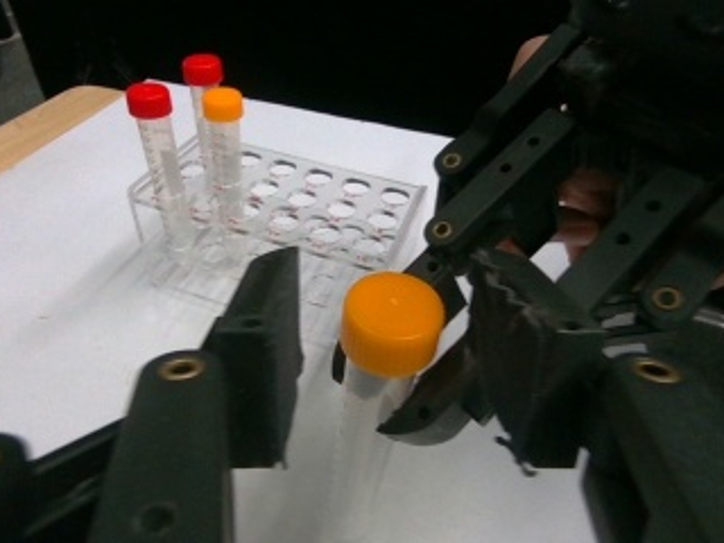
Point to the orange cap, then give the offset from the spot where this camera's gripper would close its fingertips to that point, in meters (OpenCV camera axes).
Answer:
(392, 322), offset (0.000, 0.003, -0.017)

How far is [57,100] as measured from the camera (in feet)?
1.726

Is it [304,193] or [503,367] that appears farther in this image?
[304,193]

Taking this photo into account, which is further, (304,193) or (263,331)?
(304,193)

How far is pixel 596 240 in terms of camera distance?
119mm

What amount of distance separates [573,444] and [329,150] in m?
0.400

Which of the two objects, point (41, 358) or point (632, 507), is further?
point (41, 358)

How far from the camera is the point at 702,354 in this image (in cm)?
112.6

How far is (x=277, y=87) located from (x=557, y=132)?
1.059 m

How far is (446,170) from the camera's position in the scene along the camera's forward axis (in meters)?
0.147

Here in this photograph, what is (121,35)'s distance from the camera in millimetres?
1246

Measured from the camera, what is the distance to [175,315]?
297 millimetres

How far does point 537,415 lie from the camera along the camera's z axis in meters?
0.076

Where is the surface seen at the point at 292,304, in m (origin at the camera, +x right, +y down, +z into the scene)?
(-0.013, 0.006, 0.093)

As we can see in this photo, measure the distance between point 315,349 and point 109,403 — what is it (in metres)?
0.113

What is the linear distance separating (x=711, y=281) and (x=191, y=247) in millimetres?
262

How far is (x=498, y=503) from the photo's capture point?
23.2 cm

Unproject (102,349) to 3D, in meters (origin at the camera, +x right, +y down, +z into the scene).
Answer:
(-0.148, 0.045, 0.273)
